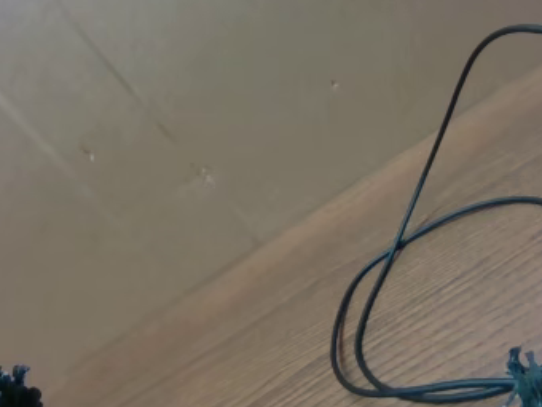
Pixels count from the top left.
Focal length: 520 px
The depth at the spot at pixel 349,177 is 63.7cm.
The depth at the spot at pixel 225,166 is 64.3cm.
The depth at the spot at pixel 64,47 is 59.7cm.
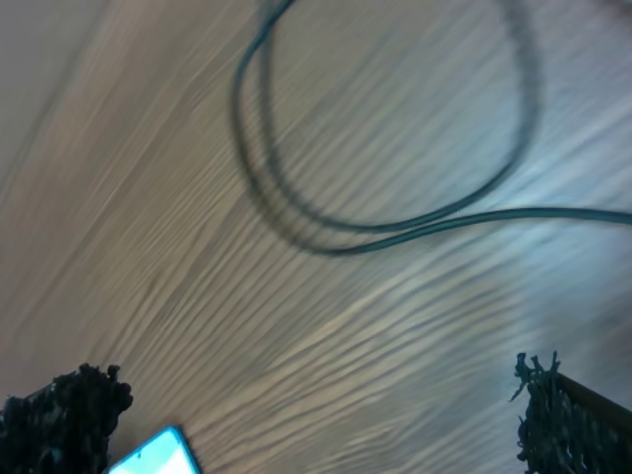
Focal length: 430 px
The depth at the spot at pixel 300,203 is 28.6cm.
The depth at the spot at pixel 4,360 is 51.8cm.
The depth at the spot at pixel 37,187 is 48.0cm.
